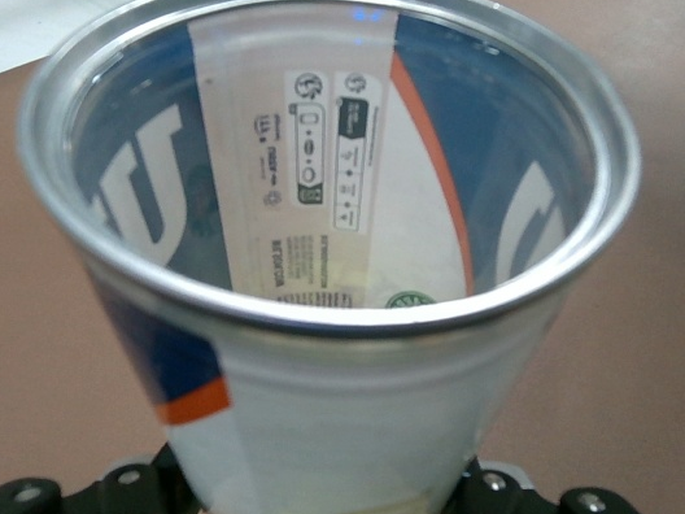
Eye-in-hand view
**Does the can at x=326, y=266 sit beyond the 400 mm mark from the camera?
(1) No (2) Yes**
(1)

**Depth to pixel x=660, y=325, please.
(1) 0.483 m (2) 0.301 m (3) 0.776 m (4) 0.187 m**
(2)

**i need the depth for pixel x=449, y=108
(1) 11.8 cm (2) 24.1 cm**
(1)

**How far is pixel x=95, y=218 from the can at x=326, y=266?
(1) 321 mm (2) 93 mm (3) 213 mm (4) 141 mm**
(2)

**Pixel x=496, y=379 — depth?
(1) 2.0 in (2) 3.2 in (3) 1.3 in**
(2)

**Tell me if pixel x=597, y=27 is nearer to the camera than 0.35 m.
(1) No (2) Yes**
(1)

